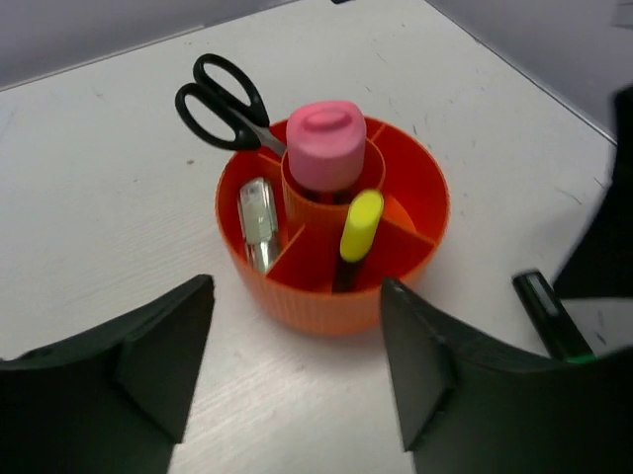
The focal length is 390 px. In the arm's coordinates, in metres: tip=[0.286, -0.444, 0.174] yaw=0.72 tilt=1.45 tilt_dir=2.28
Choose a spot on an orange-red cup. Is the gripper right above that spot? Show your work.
Orange-red cup: at (293, 291)
Going straight down, the gripper lands at: (297, 379)
Gap right in the image ≈ -0.002 m
Gap up in the image ≈ 0.025 m
Image right, in the arm's axes = (cos(yaw), sin(yaw)) = (cos(0.72), sin(0.72)) = (0.752, 0.659)
Image up, in the arm's axes = (-sin(yaw), cos(yaw)) = (-0.659, 0.752)
Move = gap right × image right + gap up × image up = -0.002 × (0.752, 0.659) + 0.025 × (-0.659, 0.752) = (-0.018, 0.017) m
Goal = tip + move = (0.286, -0.444) + (-0.018, 0.017) = (0.268, -0.427) m
Distance to move = √((-0.018)² + 0.017²) = 0.025 m
Lined up (within 0.02 m)? 0.025 ≥ 0.02, so no
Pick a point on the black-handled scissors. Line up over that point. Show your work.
Black-handled scissors: at (249, 120)
Going straight down, the gripper lands at: (297, 379)
Gap right in the image ≈ -0.035 m
Gap up in the image ≈ 0.148 m
Image right, in the arm's axes = (cos(yaw), sin(yaw)) = (cos(0.72), sin(0.72)) = (0.752, 0.659)
Image up, in the arm's axes = (-sin(yaw), cos(yaw)) = (-0.659, 0.752)
Move = gap right × image right + gap up × image up = -0.035 × (0.752, 0.659) + 0.148 × (-0.659, 0.752) = (-0.124, 0.088) m
Goal = tip + move = (0.286, -0.444) + (-0.124, 0.088) = (0.162, -0.356) m
Distance to move = √((-0.124)² + 0.088²) = 0.152 m
Lined up before the move (within 0.02 m)? 0.152 ≥ 0.02, so no
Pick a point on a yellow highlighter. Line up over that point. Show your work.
Yellow highlighter: at (363, 214)
Going straight down, the gripper lands at: (297, 379)
Gap right in the image ≈ 0.033 m
Gap up in the image ≈ 0.050 m
Image right, in the arm's axes = (cos(yaw), sin(yaw)) = (cos(0.72), sin(0.72)) = (0.752, 0.659)
Image up, in the arm's axes = (-sin(yaw), cos(yaw)) = (-0.659, 0.752)
Move = gap right × image right + gap up × image up = 0.033 × (0.752, 0.659) + 0.050 × (-0.659, 0.752) = (-0.008, 0.059) m
Goal = tip + move = (0.286, -0.444) + (-0.008, 0.059) = (0.278, -0.385) m
Distance to move = √((-0.008)² + 0.059²) = 0.060 m
Lined up before the move (within 0.02 m)? 0.060 ≥ 0.02, so no
